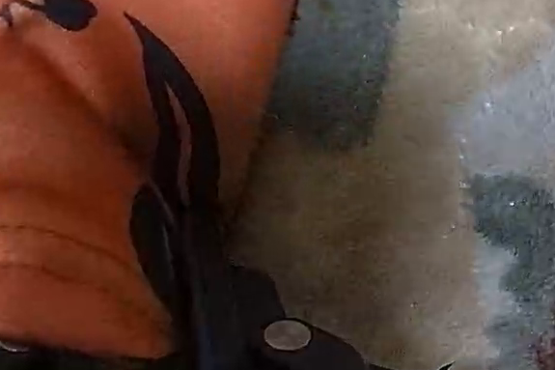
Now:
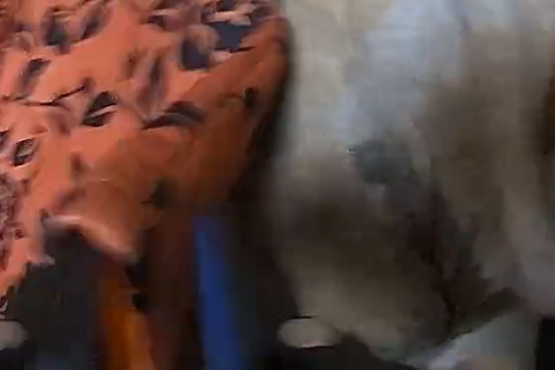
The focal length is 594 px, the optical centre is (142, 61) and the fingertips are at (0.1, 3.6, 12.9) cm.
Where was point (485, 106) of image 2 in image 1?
out of view
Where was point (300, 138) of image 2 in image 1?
[384, 135]
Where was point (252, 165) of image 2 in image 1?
[266, 145]
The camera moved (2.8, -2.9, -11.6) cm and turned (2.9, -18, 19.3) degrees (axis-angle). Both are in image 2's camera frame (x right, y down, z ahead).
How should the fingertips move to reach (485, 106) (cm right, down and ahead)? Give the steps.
In image 1: out of view, so can't triangulate
Estimated depth ≈ 15.2 cm
Right of the camera ≈ 10.0 cm
Down from the camera ≈ 1.3 cm
Offset = (right, down, depth) − fingertips = (10.0, 1.3, 15.2) − (0.1, 3.6, 12.9) = (9.9, -2.3, 2.3) cm
Between the fingers? no
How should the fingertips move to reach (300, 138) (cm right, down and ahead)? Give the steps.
In image 1: (384, 135)
Lens distortion: significant, but it mostly cancels in the depth
With the camera's turn undone = (384, 135) rotated by (-2.9, 18, -19.3) degrees = (662, 46)
Parallax in x = 662 − 300 = 362 px
Pixels from centre = 662 − 142 = 520 px
Depth = (focal length × move right − pixels from centre × move ahead) / parallax = (594 × 2.8 − 520 × (-11.6)) / 362 = (1663.2 − (-6032)) / 362 = 7695.2 / 362 = 21.3 cm
Right of the camera ≈ 5.8 cm
Down from the camera ≈ 2.8 cm
Offset = (right, down, depth) − fingertips = (5.8, 2.8, 21.3) − (0.1, 3.6, 12.9) = (5.7, -0.8, 8.4) cm
Between the fingers? no
